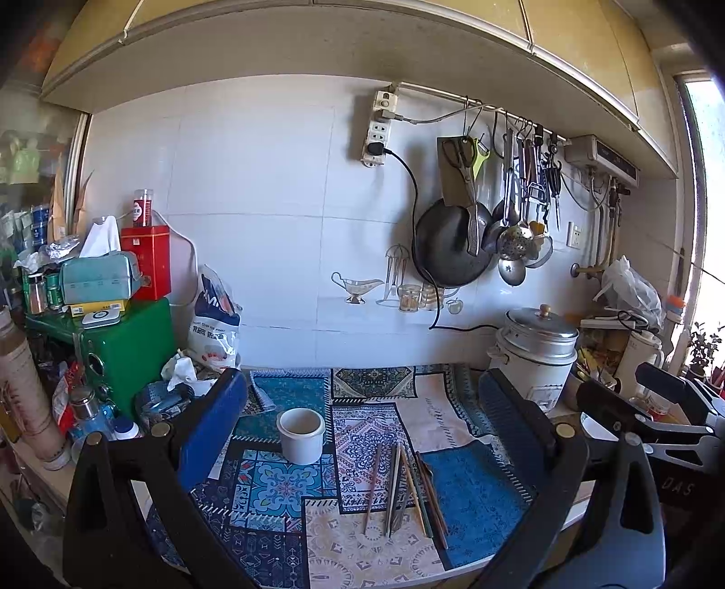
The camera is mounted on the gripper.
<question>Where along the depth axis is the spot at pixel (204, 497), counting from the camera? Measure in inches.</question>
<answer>About 13.1in from the camera.</answer>
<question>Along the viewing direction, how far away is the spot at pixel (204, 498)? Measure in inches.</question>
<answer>Looks like 12.9in.</answer>
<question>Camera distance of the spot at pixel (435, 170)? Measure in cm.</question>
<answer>Looks like 65.2cm.</answer>
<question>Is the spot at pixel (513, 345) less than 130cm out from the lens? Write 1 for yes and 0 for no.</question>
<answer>1</answer>
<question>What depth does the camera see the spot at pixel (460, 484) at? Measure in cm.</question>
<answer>It's roughly 43.6cm from the lens.</answer>
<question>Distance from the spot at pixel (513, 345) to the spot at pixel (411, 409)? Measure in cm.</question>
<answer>roughly 31.5cm</answer>
